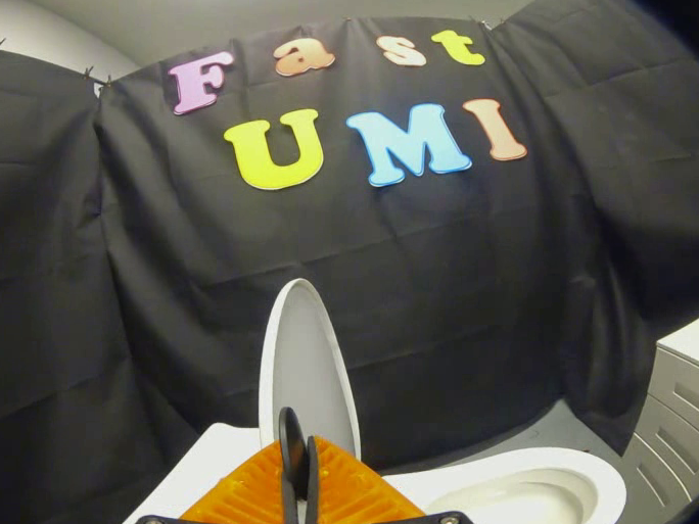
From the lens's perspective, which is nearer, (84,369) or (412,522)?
(412,522)

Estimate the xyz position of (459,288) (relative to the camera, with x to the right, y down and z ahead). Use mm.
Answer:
(339, 86, 991)

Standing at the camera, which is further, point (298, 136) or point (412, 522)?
point (298, 136)

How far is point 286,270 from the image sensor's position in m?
0.957

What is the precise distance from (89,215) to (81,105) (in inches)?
22.29

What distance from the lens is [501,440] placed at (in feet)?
3.171

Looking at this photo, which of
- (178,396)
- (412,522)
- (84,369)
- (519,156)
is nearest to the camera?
(412,522)

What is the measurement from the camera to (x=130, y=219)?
2.979 feet

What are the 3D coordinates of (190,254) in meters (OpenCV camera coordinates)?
(-0.474, -0.034, 0.928)

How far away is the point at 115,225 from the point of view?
0.895m

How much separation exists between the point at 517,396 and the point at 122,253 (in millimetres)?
1458

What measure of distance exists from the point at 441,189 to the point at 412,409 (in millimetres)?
798

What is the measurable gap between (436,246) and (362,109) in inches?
22.70

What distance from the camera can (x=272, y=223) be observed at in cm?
97.1

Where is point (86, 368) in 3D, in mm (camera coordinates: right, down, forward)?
(-675, 299, 627)

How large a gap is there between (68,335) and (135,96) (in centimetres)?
104.7

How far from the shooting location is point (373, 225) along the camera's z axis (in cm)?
98.8

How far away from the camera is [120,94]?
3.146 ft

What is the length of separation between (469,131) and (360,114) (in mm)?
382

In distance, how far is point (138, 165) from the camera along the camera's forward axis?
3.024ft

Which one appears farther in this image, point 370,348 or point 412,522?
point 370,348

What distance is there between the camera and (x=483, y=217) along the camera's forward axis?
101.6cm

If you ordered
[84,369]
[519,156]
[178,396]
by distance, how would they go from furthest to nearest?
1. [519,156]
2. [178,396]
3. [84,369]
